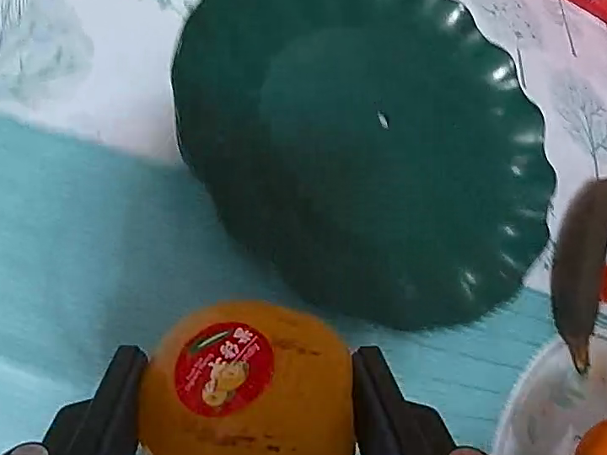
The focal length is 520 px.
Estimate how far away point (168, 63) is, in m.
0.270
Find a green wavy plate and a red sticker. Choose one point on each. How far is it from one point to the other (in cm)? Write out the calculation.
Green wavy plate: at (362, 140), depth ≈ 28.0 cm
Red sticker: at (222, 372), depth ≈ 9.8 cm
Offset in the image plane ≈ 10.5 cm
Depth offset = 28.0 - 9.8 = 18.2 cm
Total distance = sqrt(offset in the image plane^2 + depth offset^2) = sqrt(10.5^2 + 18.2^2) = 21.0 cm
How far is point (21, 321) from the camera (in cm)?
21.3
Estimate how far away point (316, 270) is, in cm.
23.4
